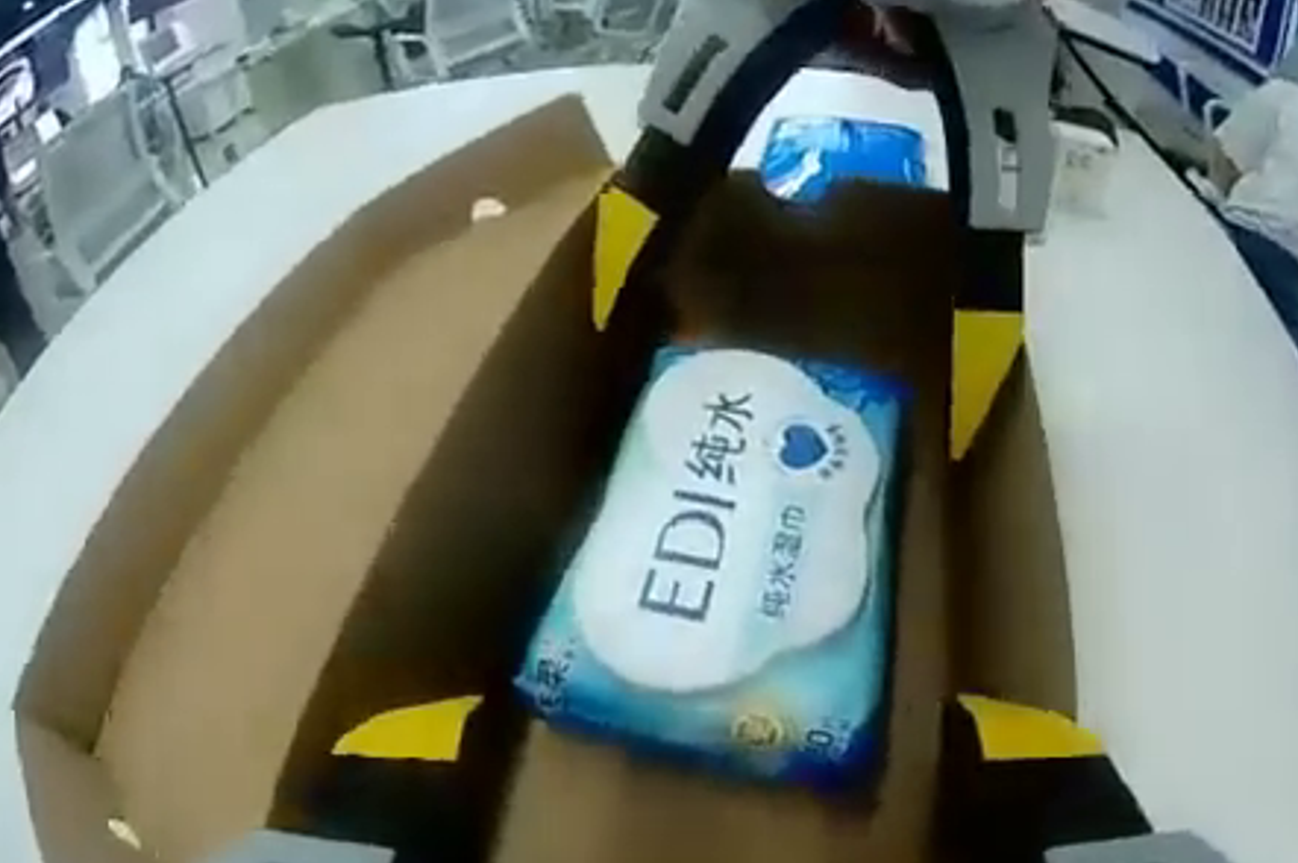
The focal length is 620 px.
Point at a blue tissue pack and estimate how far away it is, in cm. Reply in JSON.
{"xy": [715, 626], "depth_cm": 14.5}
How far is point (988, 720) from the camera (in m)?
0.096
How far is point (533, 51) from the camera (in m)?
2.847
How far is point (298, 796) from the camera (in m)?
0.091
